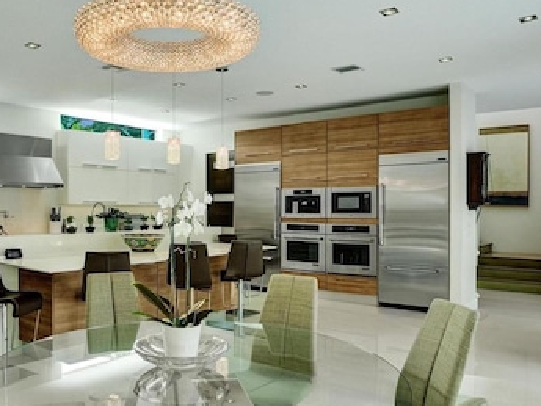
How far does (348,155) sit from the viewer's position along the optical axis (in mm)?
7444

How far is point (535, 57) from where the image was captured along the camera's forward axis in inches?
215

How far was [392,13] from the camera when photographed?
4.05 metres

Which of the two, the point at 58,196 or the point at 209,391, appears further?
the point at 58,196

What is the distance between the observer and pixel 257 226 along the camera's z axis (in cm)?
822

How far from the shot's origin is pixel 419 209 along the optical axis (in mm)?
6904

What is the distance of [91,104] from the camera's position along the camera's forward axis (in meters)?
6.96

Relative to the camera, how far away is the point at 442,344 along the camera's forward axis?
2.14m

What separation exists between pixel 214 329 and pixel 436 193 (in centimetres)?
464

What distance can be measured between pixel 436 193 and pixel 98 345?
533 centimetres

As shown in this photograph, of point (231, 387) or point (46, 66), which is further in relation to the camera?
point (46, 66)

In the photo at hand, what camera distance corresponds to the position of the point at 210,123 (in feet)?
29.3

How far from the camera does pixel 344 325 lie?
232 inches

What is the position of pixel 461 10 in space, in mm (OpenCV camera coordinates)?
(1394, -1445, 4080)

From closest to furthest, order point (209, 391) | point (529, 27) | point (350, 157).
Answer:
point (209, 391)
point (529, 27)
point (350, 157)

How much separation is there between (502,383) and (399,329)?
1.64 metres

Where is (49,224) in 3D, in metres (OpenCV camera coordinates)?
(-3.36, 0.33, 7.16)

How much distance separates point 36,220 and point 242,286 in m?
3.43

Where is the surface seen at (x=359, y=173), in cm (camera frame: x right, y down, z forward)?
(120, -41, 736)

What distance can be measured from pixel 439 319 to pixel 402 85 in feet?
15.7

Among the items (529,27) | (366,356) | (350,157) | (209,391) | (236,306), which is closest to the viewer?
(209,391)

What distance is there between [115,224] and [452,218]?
4.71 metres

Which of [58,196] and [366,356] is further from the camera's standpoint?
[58,196]
